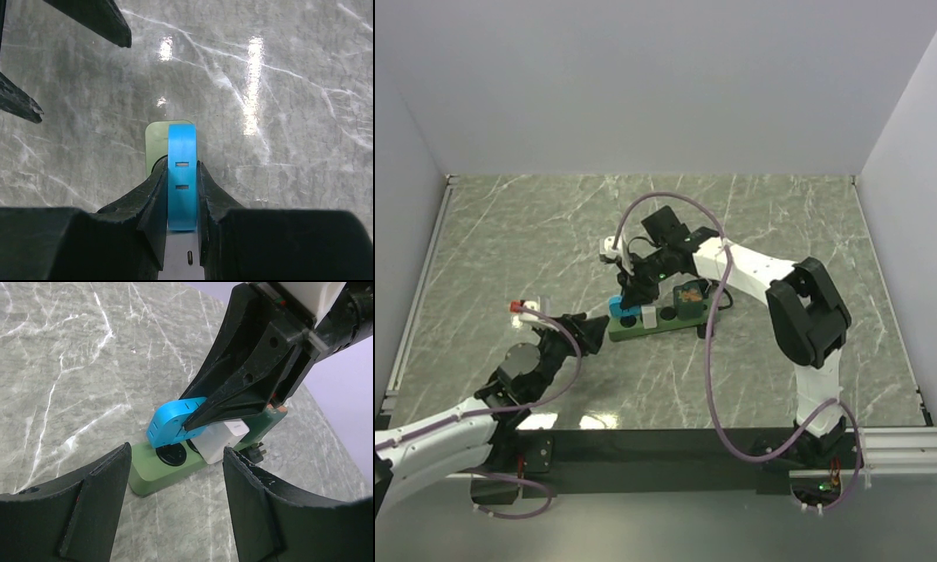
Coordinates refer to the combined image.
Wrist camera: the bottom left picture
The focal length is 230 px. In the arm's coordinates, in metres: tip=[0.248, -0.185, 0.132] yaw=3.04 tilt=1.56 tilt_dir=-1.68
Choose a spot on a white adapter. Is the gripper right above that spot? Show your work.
White adapter: at (219, 440)
Spot straight below the gripper: (114, 503)
Offset right in the image ≈ 0.072 m
Offset up in the image ≈ 0.057 m
Image right, in the arm's axes = (cos(yaw), sin(yaw)) = (cos(3.04), sin(3.04)) = (-0.995, 0.101)
Image up, in the arm's axes = (-sin(yaw), cos(yaw)) = (-0.101, -0.995)
Move = offset right × image right + offset up × image up = 0.072 × (-0.995, 0.101) + 0.057 × (-0.101, -0.995) = (-0.077, -0.049) m
New position = tip + move = (0.248, -0.185) + (-0.077, -0.049) = (0.171, -0.234) m
Distance to move = √((-0.077)² + (-0.049)²) = 0.091 m
Lined up (within 0.02 m)? 0.091 ≥ 0.02, so no
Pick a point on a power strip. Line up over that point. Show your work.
Power strip: at (163, 470)
Spot straight below the gripper: (114, 503)
Offset right in the image ≈ 0.033 m
Offset up in the image ≈ 0.031 m
Image right, in the arm's axes = (cos(yaw), sin(yaw)) = (cos(3.04), sin(3.04)) = (-0.995, 0.101)
Image up, in the arm's axes = (-sin(yaw), cos(yaw)) = (-0.101, -0.995)
Move = offset right × image right + offset up × image up = 0.033 × (-0.995, 0.101) + 0.031 × (-0.101, -0.995) = (-0.036, -0.028) m
New position = tip + move = (0.248, -0.185) + (-0.036, -0.028) = (0.212, -0.213) m
Distance to move = √((-0.036)² + (-0.028)²) = 0.046 m
Lined up already (within 0.02 m)? 0.046 ≥ 0.02, so no
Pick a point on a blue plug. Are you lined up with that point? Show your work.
Blue plug: at (172, 422)
Spot straight below the gripper: (114, 503)
Offset right in the image ≈ 0.011 m
Offset up in the image ≈ 0.048 m
Image right, in the arm's axes = (cos(yaw), sin(yaw)) = (cos(3.04), sin(3.04)) = (-0.995, 0.101)
Image up, in the arm's axes = (-sin(yaw), cos(yaw)) = (-0.101, -0.995)
Move = offset right × image right + offset up × image up = 0.011 × (-0.995, 0.101) + 0.048 × (-0.101, -0.995) = (-0.016, -0.047) m
New position = tip + move = (0.248, -0.185) + (-0.016, -0.047) = (0.232, -0.232) m
Distance to move = √((-0.016)² + (-0.047)²) = 0.050 m
Lined up (within 0.02 m)? 0.050 ≥ 0.02, so no
